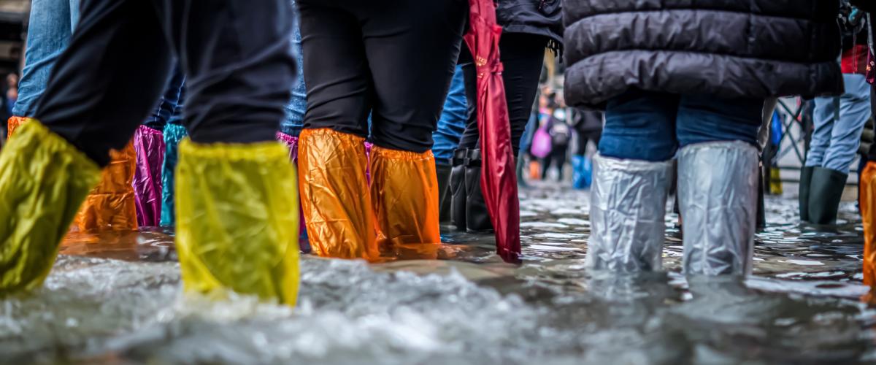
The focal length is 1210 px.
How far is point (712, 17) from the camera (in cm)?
255.1
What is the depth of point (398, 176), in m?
3.070
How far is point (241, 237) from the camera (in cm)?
211.7
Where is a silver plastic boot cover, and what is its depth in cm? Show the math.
Position in the image: (718, 206)
Endpoints: (718, 143), (718, 274)
Size in the image = 274 − 143 = 131 px
Physical size ≈ 27.9 cm
Distance from the camera = focal length × physical size / size in the image = 1210 × 27.9 / 131 = 257.7 cm
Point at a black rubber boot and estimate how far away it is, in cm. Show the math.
Position in the image: (476, 197)
Endpoints: (471, 150), (478, 232)
Size in the image = √((478 − 471)² + (232 − 150)²) = 82 px
Physical size ≈ 26.2 cm
Distance from the camera = focal length × physical size / size in the image = 1210 × 26.2 / 82 = 386.6 cm
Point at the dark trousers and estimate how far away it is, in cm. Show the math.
Position in the image: (515, 84)
Endpoints: (477, 147), (531, 34)
Size in the image = √((531 − 477)² + (147 − 34)²) = 125 px
Physical size ≈ 39.9 cm
Distance from the camera = focal length × physical size / size in the image = 1210 × 39.9 / 125 = 386.2 cm
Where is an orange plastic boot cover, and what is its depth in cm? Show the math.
Position in the image: (336, 194)
Endpoints: (323, 128), (347, 258)
Size in the image = √((347 − 323)² + (258 − 128)²) = 132 px
Physical size ≈ 31.1 cm
Distance from the camera = focal length × physical size / size in the image = 1210 × 31.1 / 132 = 285.1 cm
